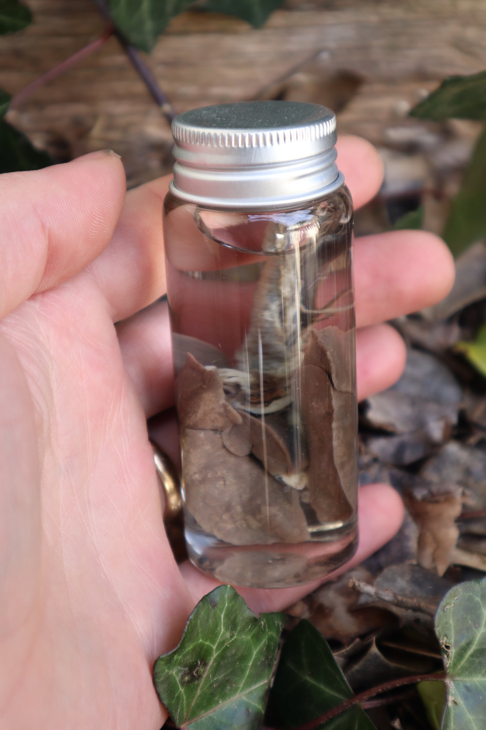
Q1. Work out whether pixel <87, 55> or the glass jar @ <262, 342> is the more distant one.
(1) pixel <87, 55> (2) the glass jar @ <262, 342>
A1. (1) pixel <87, 55>

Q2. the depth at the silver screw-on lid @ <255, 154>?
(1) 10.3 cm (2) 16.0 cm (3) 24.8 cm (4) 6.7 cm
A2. (2) 16.0 cm

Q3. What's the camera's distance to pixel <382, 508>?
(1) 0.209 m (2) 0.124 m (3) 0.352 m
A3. (1) 0.209 m

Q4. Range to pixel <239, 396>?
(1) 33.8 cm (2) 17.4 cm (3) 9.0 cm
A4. (2) 17.4 cm

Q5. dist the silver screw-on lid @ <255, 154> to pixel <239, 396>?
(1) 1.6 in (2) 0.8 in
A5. (1) 1.6 in

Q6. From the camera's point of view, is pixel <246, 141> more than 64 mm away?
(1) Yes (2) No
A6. (1) Yes

